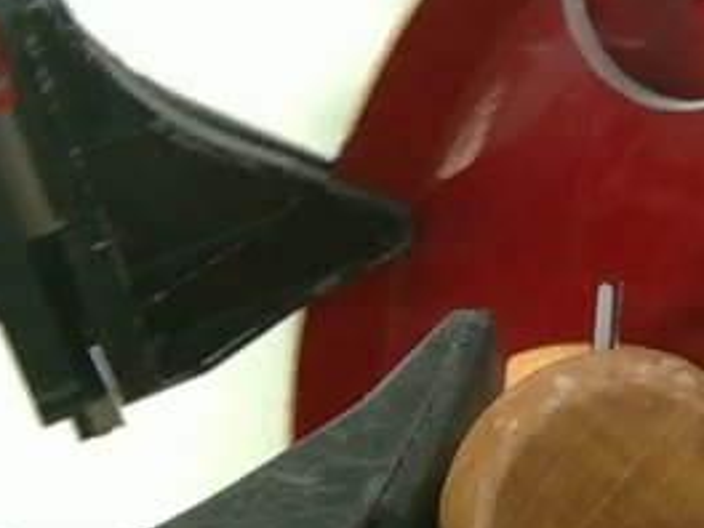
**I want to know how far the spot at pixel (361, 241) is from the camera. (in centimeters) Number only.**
31.0

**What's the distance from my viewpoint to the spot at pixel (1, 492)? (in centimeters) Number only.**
53.5

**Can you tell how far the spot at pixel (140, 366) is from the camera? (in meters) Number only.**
0.276

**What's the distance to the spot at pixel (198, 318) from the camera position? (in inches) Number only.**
11.6

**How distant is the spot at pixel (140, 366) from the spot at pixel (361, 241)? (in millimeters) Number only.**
65

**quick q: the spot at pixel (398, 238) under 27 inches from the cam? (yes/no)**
yes

